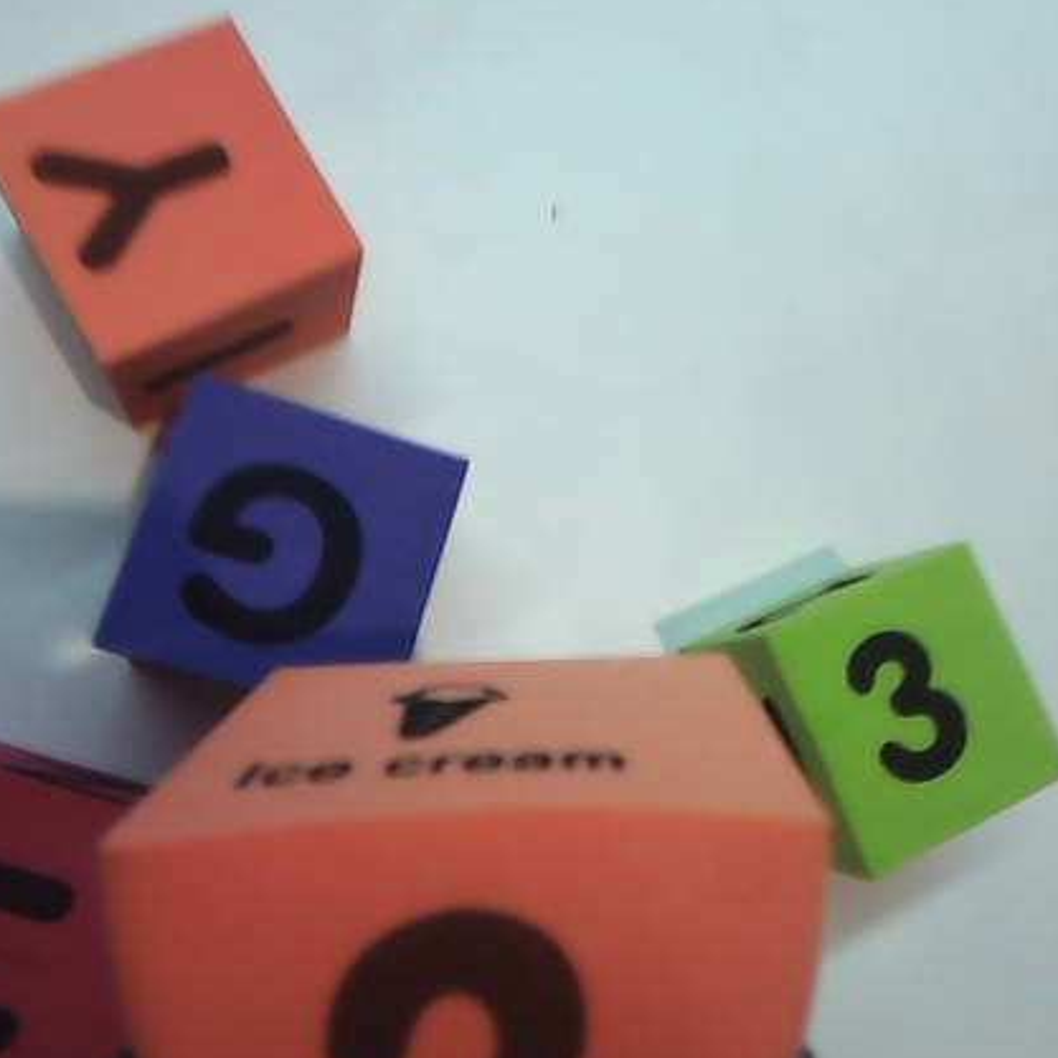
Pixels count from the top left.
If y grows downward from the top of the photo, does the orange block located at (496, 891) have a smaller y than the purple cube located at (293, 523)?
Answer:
no
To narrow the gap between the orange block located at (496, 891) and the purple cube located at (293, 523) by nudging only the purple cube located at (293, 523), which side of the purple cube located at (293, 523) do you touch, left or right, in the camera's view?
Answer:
left
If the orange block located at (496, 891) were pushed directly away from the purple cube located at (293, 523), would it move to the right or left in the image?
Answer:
right
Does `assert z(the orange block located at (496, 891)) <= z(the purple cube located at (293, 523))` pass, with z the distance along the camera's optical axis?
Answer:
yes
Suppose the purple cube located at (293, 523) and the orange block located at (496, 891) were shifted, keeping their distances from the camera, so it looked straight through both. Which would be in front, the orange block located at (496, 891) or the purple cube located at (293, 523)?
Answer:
the orange block
